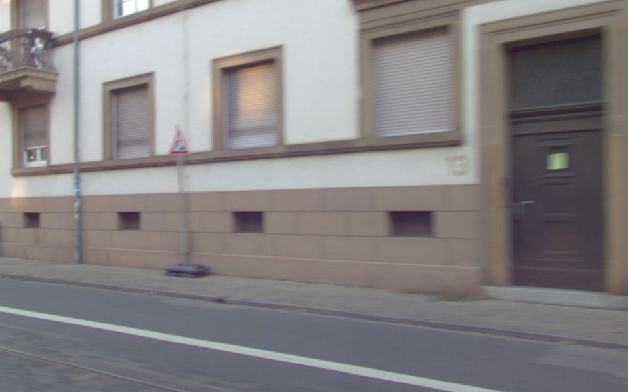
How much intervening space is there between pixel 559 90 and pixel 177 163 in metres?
7.29

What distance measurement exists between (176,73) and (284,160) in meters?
3.39

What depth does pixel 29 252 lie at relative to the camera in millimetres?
16620

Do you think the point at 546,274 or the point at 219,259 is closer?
the point at 546,274

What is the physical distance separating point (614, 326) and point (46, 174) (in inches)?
521

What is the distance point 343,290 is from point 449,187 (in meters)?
2.34

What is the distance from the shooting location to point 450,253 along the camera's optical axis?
34.2 feet

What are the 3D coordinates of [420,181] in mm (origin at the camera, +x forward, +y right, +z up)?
(10702, 1631, 212)

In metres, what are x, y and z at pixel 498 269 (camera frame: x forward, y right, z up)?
(10.04, 2.64, -1.05)

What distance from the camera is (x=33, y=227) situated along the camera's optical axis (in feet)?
55.9

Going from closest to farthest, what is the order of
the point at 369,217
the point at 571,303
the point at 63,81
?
1. the point at 571,303
2. the point at 369,217
3. the point at 63,81

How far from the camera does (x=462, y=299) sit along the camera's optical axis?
32.7 feet

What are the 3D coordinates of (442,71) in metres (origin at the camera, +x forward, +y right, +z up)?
(10.69, 1.97, 1.91)

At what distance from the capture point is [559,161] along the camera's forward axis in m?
9.93

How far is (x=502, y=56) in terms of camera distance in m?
10.1

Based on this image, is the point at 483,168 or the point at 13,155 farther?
the point at 13,155

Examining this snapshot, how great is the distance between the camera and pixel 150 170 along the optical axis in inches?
554

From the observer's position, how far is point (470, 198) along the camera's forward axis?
1025cm

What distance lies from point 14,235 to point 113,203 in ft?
14.3

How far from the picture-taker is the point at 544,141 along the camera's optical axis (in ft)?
32.8

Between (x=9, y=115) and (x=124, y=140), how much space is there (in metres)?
4.78

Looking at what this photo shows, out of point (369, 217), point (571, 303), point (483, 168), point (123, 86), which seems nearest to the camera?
point (571, 303)

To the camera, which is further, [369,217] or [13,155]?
[13,155]
